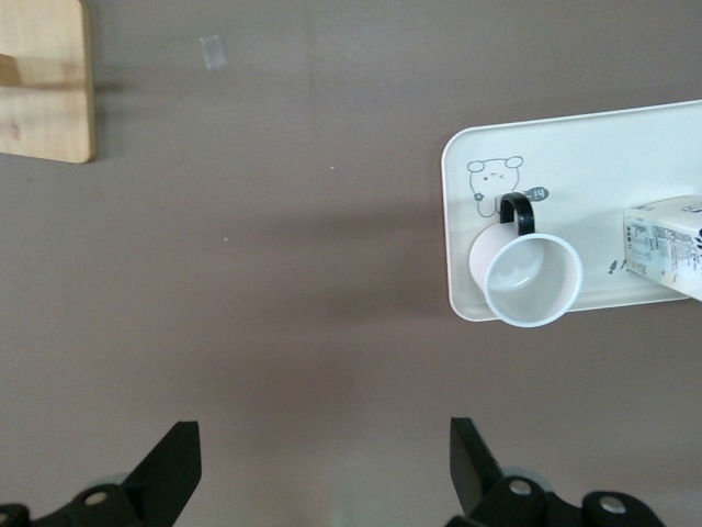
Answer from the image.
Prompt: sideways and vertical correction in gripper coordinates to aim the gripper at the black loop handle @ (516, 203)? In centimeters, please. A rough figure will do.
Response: 16 right / 10 up

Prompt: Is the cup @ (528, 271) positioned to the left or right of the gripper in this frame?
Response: right

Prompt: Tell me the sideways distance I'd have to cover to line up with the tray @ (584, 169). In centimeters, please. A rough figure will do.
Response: 26 right

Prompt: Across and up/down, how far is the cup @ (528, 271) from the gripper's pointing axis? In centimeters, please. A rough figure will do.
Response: 21 right / 3 up

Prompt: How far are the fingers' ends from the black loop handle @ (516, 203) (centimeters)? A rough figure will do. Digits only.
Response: 31

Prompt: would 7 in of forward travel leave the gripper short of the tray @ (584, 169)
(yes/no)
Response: Yes.

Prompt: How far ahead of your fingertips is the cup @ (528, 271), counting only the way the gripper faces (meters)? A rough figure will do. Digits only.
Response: 0.33

